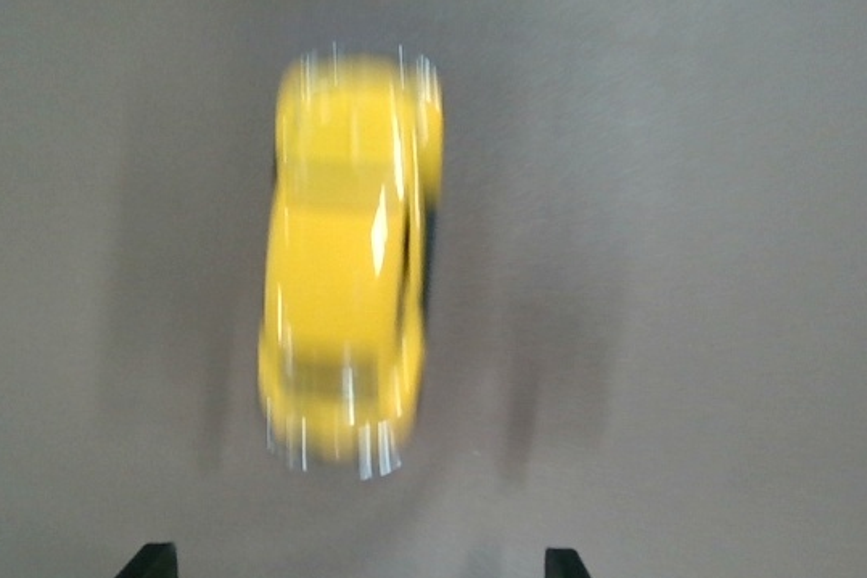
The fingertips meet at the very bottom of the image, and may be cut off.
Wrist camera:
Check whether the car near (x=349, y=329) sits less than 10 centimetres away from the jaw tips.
Yes.

